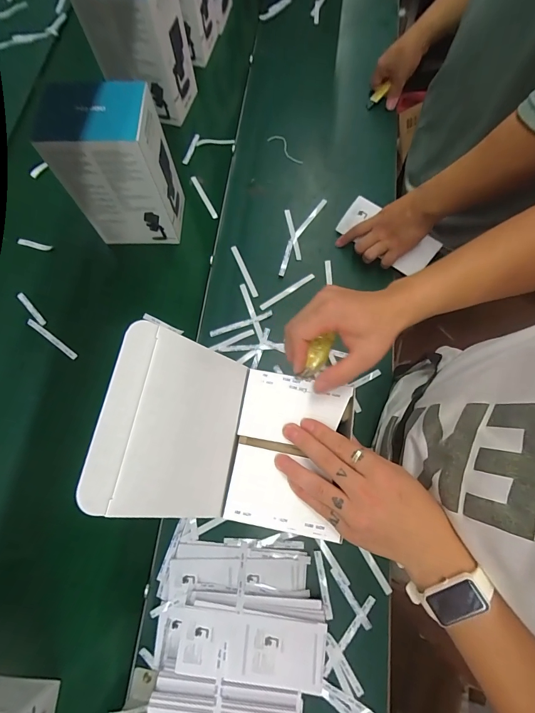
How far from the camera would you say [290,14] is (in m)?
0.926

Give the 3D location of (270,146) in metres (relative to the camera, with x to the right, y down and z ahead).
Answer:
(0.007, -0.451, 0.750)

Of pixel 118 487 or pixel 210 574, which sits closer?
pixel 118 487

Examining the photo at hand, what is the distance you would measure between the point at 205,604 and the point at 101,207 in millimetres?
639

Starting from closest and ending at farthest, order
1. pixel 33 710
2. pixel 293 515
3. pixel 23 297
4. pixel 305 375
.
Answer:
pixel 293 515
pixel 305 375
pixel 33 710
pixel 23 297

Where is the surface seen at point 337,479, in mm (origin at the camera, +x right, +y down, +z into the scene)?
(63, 111, 316)

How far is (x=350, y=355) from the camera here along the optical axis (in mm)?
331

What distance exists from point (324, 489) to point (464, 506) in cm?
11.4

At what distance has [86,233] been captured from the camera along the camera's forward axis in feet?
2.296

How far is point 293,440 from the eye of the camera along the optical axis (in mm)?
347

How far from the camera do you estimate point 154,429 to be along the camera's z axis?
0.290 meters

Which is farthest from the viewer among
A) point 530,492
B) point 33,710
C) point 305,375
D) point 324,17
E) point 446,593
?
point 324,17

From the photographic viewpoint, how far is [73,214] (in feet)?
2.355

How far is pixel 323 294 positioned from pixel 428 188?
1.048ft

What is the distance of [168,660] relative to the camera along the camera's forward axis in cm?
47.0

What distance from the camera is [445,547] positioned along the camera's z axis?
0.288 meters

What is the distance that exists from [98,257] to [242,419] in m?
0.503

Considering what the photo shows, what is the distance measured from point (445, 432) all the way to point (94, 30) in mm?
899

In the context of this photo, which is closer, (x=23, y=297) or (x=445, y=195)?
(x=445, y=195)

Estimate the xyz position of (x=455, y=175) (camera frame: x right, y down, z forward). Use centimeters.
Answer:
(26.0, -25.1, 48.4)

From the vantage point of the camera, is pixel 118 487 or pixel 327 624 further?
pixel 327 624

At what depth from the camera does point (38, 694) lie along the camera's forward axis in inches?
17.81

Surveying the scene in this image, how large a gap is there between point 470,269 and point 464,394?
0.125 m
